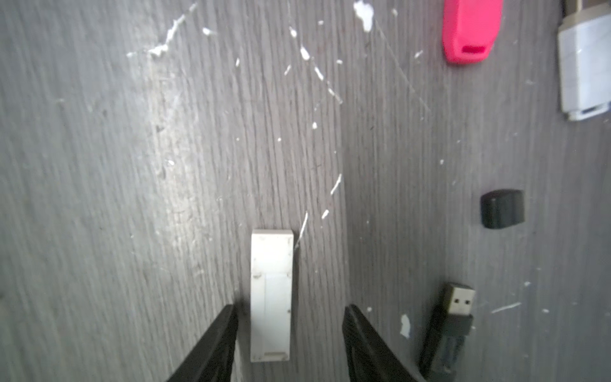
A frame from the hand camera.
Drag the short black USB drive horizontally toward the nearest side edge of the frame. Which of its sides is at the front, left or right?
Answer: Right
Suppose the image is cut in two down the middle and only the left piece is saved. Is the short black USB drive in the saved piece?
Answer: No
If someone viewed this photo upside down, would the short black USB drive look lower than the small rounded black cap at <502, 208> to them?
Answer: No
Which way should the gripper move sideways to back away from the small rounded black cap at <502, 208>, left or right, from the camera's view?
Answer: Left
